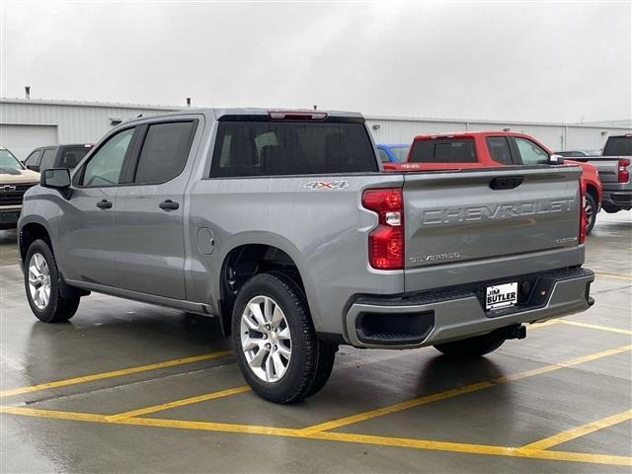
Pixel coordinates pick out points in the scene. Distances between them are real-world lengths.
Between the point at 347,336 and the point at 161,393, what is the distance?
160 centimetres

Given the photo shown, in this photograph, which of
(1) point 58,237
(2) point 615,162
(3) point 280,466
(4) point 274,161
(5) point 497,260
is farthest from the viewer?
(2) point 615,162

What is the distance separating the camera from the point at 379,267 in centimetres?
429

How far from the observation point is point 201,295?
555 centimetres

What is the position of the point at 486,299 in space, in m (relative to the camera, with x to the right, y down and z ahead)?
(1.05, 0.39, 4.66)

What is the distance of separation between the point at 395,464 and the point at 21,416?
2449mm

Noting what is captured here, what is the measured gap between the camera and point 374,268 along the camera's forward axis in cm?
430

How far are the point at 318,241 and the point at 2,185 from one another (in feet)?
38.1

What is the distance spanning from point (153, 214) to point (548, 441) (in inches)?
132

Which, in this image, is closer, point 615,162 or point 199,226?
point 199,226

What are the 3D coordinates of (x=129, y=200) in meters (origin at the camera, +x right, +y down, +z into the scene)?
(-1.52, -0.30, 6.21)

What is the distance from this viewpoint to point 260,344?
5.03 meters

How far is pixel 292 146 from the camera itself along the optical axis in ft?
19.8

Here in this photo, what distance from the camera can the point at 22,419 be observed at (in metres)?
4.79

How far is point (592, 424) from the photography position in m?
4.64

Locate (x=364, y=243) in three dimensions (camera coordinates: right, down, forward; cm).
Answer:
(28, 4, 431)

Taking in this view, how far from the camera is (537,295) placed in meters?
4.98

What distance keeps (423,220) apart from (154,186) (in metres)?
2.54

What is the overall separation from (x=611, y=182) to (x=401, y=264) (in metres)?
13.2

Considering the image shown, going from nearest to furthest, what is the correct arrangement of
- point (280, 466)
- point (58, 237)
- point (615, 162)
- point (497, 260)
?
1. point (280, 466)
2. point (497, 260)
3. point (58, 237)
4. point (615, 162)

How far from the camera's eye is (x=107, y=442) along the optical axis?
14.3ft

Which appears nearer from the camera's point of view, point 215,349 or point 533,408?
point 533,408

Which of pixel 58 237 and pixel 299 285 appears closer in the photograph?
pixel 299 285
